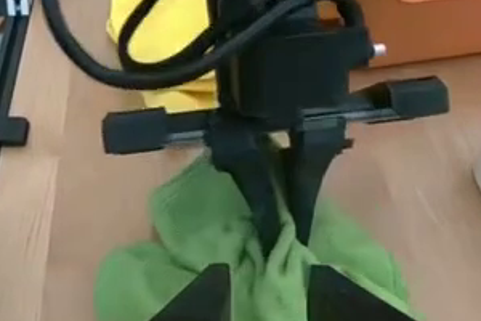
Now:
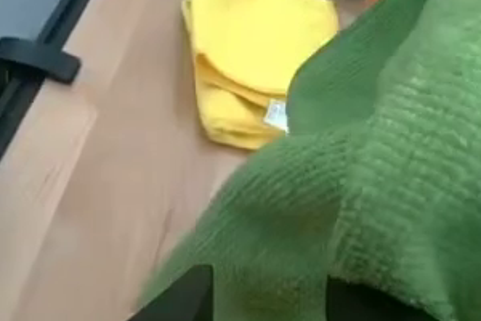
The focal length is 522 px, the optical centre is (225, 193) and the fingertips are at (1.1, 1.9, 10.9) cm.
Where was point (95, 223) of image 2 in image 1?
[85, 262]
